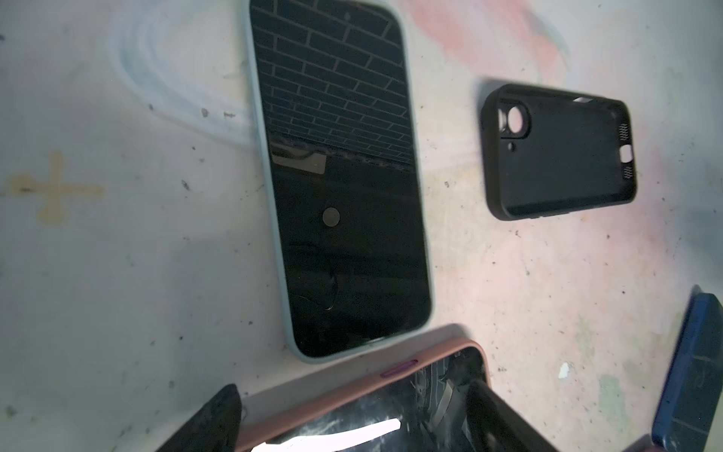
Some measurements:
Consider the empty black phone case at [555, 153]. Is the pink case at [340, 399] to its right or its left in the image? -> left
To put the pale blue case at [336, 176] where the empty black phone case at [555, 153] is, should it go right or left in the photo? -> right
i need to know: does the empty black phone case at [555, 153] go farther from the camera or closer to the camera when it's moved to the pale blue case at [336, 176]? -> closer
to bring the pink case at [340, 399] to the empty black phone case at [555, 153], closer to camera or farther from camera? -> farther
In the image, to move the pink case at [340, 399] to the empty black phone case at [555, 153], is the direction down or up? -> up
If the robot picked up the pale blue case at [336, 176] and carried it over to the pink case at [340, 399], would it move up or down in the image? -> down
